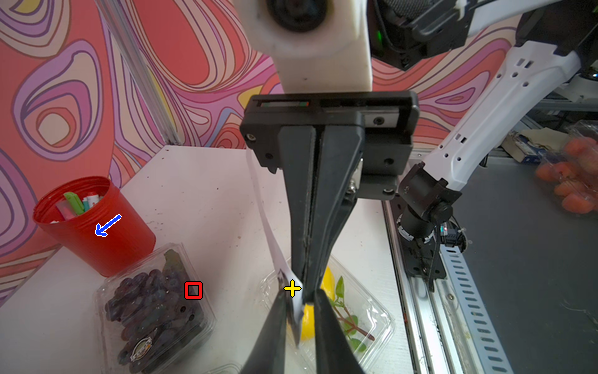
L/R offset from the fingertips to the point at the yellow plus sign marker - Left by 0.3 cm.
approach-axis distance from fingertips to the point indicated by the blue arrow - 21.3 cm.
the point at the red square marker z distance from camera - 32.5 cm.
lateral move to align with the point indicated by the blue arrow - Left by 33.7 cm.
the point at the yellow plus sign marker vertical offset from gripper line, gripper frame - Up by 1.0 cm.
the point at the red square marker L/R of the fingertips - Left.
